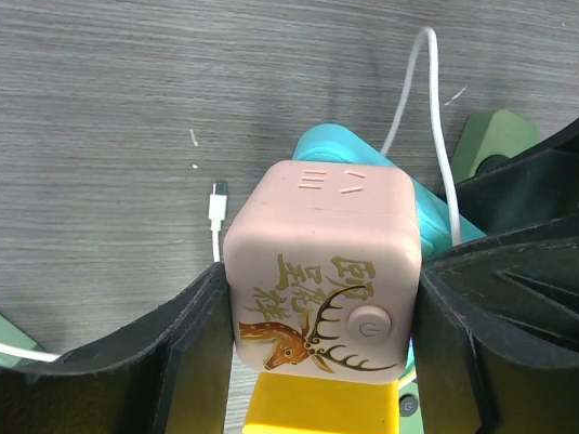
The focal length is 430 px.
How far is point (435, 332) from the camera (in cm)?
10.5
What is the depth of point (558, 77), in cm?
33.5
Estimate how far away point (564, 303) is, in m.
0.149
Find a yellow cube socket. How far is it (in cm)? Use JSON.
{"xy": [308, 428], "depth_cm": 15.3}
